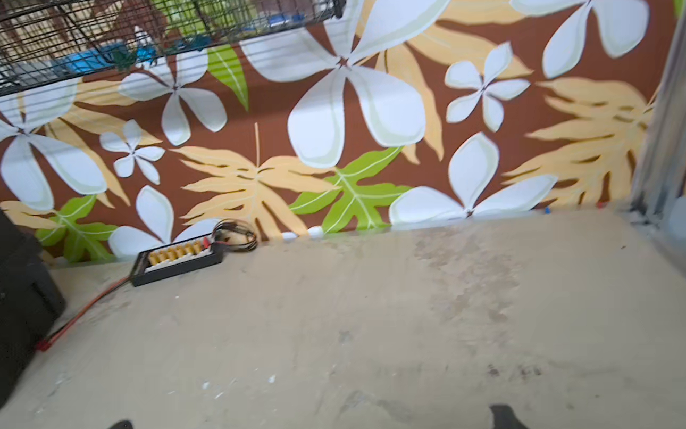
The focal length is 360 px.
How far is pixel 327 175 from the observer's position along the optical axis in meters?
0.540

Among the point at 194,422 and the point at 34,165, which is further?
the point at 34,165

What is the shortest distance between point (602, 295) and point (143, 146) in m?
0.607

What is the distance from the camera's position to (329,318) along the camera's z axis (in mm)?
406

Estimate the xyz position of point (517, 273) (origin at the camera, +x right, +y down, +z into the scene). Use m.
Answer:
(0.194, 0.064, 0.421)

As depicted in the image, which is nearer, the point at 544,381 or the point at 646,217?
the point at 544,381

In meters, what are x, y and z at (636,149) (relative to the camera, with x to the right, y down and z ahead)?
(0.378, -0.077, 0.506)

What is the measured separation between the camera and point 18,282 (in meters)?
0.415

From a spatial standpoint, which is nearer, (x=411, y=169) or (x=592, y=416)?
(x=592, y=416)

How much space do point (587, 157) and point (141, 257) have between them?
0.661 meters

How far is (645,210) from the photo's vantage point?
1.665 ft

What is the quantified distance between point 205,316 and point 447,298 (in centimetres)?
29.5

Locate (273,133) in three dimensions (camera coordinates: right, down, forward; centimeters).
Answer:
(-10.1, -10.7, 51.3)

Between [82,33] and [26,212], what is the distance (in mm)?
376

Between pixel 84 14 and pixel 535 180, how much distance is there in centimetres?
63.0

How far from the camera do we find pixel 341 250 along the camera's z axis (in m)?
0.510

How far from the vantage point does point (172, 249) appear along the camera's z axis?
0.545 metres

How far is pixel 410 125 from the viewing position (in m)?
0.503

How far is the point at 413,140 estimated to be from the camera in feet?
1.679

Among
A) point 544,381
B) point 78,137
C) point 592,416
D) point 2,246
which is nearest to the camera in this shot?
point 592,416

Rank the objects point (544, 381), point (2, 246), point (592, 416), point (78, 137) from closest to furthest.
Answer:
point (592, 416), point (544, 381), point (2, 246), point (78, 137)

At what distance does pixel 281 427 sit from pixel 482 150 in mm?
410

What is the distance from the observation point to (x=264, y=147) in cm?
52.3
